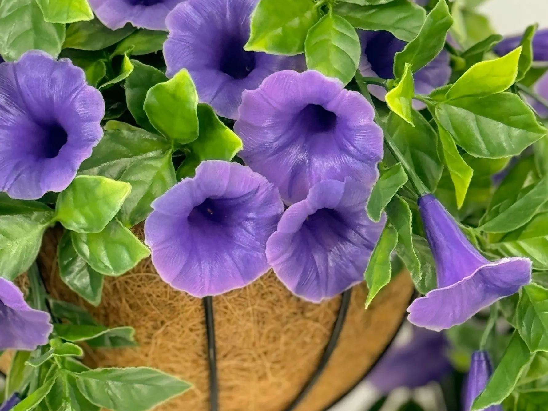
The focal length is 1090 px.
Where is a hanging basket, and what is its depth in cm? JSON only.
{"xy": [235, 353], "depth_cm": 64.3}
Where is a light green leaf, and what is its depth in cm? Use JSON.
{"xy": [129, 388], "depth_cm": 58.5}
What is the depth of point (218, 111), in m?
0.568
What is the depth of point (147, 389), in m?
0.586
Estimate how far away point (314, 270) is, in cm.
56.5
